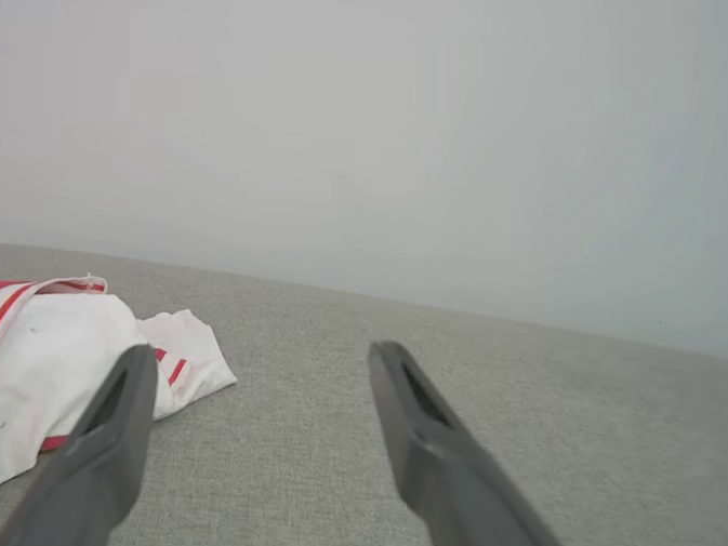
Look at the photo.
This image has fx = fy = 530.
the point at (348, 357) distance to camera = 14.5 inches
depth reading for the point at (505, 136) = 22.3 inches
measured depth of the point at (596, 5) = 20.7 inches
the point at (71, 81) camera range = 18.2 inches
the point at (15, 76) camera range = 17.8 inches
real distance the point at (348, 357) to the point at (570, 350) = 7.9 inches
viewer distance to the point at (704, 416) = 16.5 inches
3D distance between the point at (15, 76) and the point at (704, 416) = 25.0 inches
